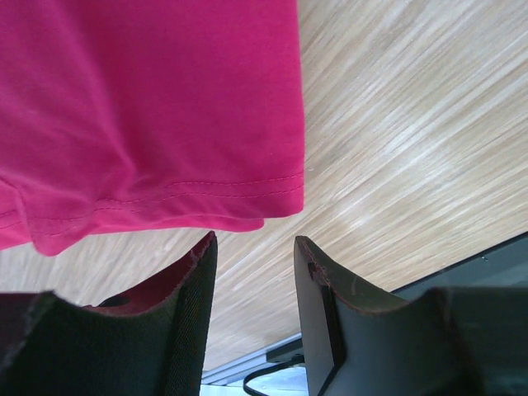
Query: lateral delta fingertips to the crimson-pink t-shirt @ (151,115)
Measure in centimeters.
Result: left 3.7
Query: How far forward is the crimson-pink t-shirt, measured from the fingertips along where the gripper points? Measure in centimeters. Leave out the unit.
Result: 1.6
